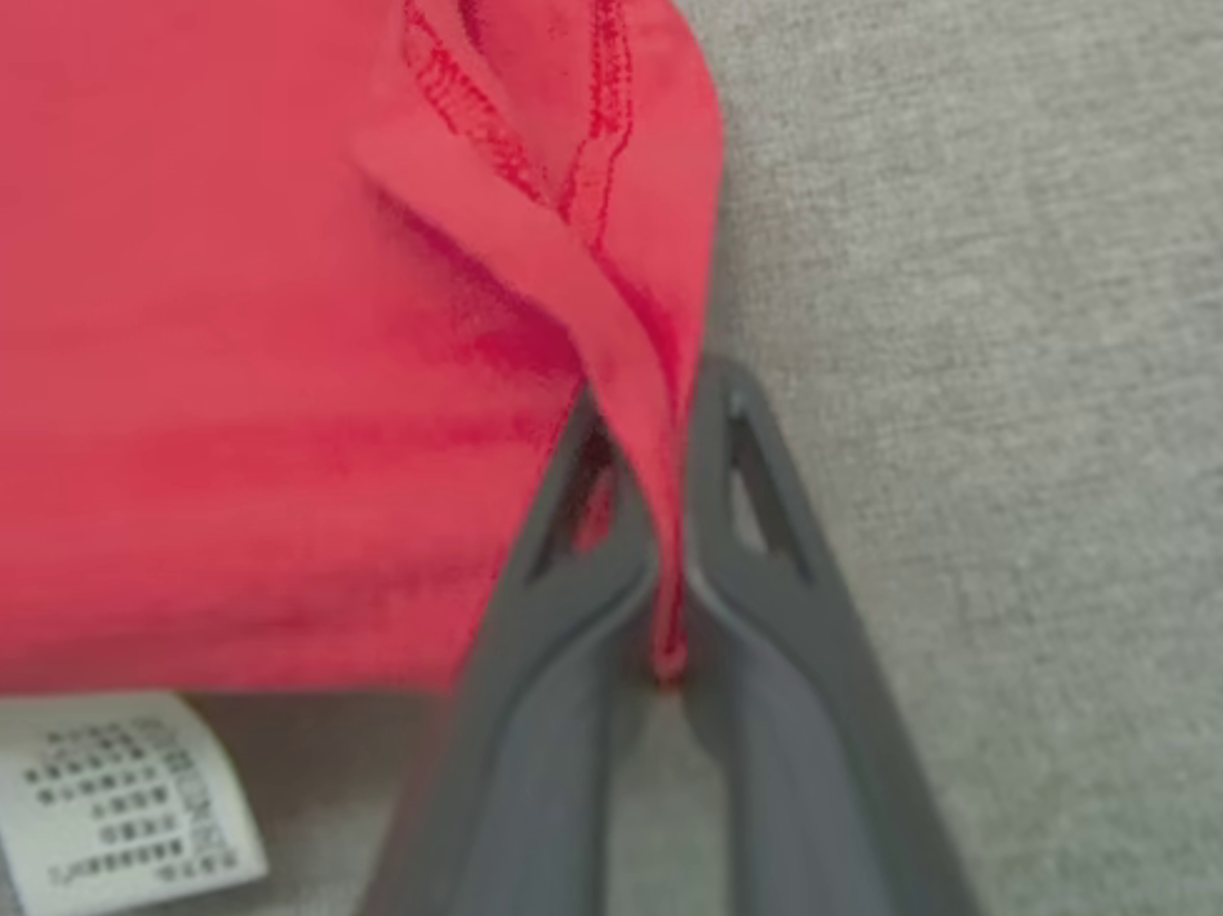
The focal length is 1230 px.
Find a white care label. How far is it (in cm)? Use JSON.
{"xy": [103, 782], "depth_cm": 12.7}
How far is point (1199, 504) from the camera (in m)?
0.129
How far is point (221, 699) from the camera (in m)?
0.140
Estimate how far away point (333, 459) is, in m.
0.142
